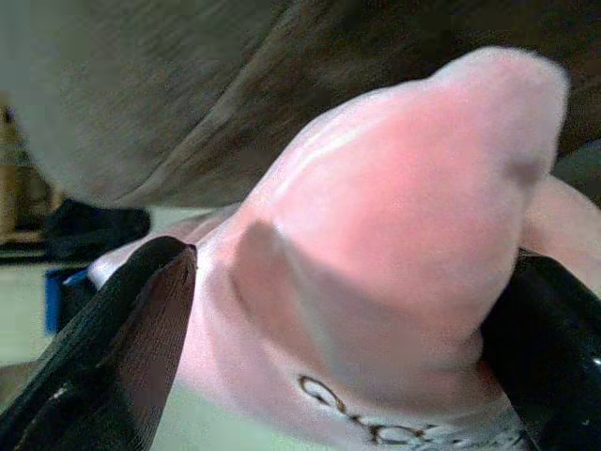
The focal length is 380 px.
Pixel <465, 164> is at a depth of 6.4 cm.
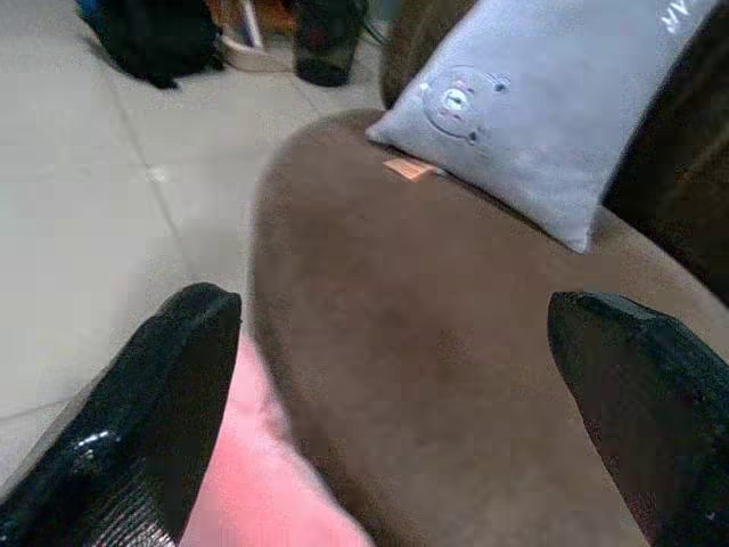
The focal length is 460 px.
Pixel <508, 220> is at a depth of 51.0 cm.
